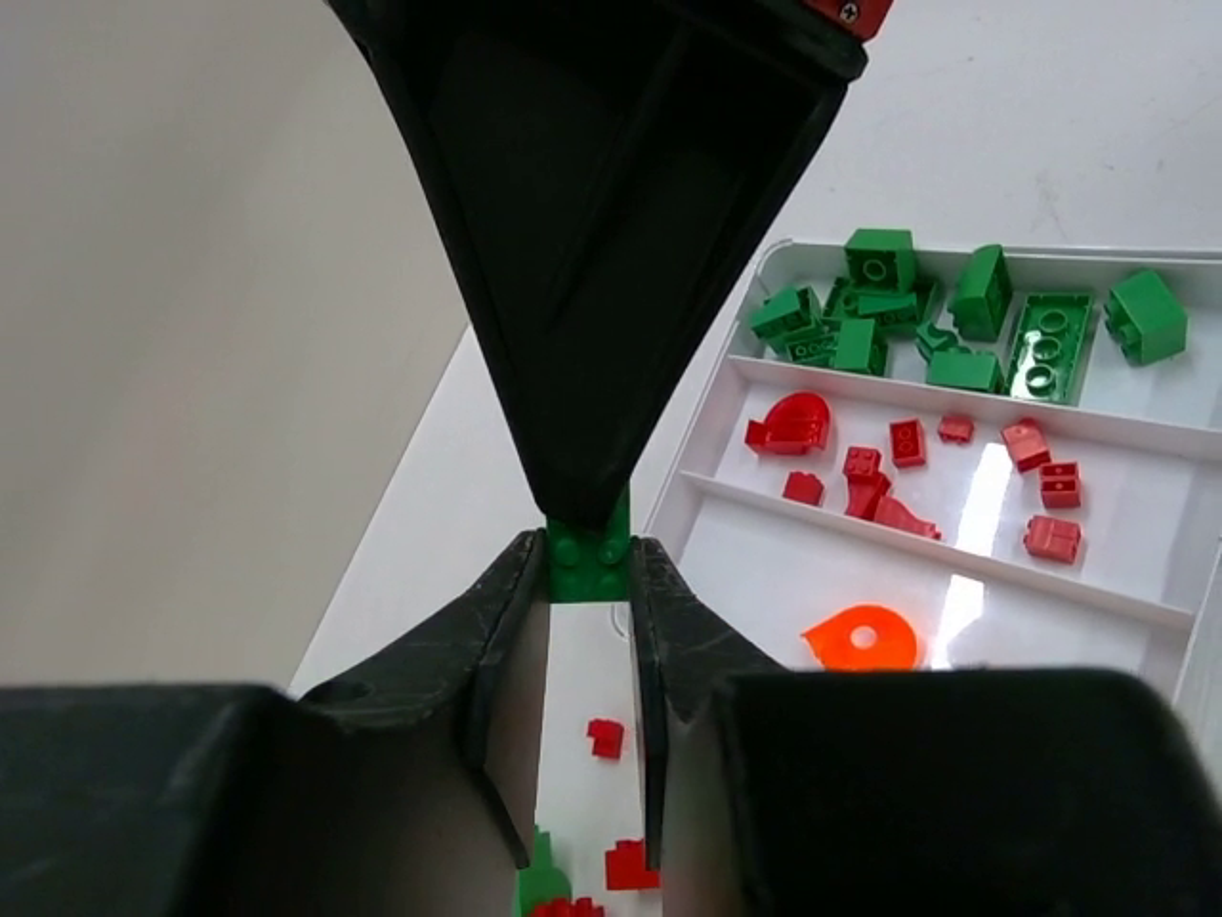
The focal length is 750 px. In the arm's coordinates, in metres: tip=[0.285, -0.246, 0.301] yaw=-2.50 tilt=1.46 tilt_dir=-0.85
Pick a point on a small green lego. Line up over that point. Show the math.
Small green lego: pixel (585, 549)
Spot straight below the gripper: (587, 550)
Gap right in the image ≈ 0.003 m
Gap up in the image ≈ -0.002 m
Image right, in the arm's axes = (cos(yaw), sin(yaw)) = (cos(-2.50), sin(-2.50)) = (-0.801, -0.598)
Image up, in the arm's axes = (-sin(yaw), cos(yaw)) = (0.598, -0.801)
Move = gap right · image right + gap up · image up = 0.003 · (-0.801, -0.598) + (-0.002) · (0.598, -0.801) = (-0.004, 0.000) m
Target = tip + move = (0.285, -0.246) + (-0.004, 0.000) = (0.281, -0.246) m
Distance to move = √((-0.004)² + 0.000²) = 0.004 m
Lined up to begin with (within 0.02 m)? 0.004 < 0.02, so yes
